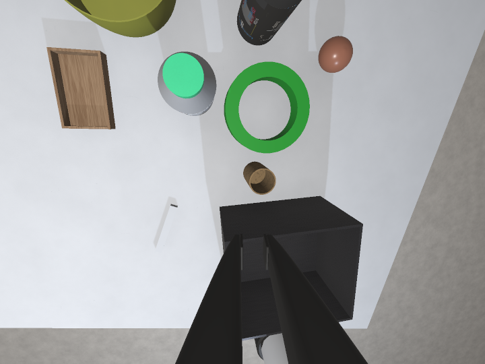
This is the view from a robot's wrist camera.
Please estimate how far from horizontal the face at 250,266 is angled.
0°
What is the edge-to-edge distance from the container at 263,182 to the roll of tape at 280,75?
0.6 inches
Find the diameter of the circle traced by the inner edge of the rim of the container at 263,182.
1.2 inches
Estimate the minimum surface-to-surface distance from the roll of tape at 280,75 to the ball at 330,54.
1.3 inches
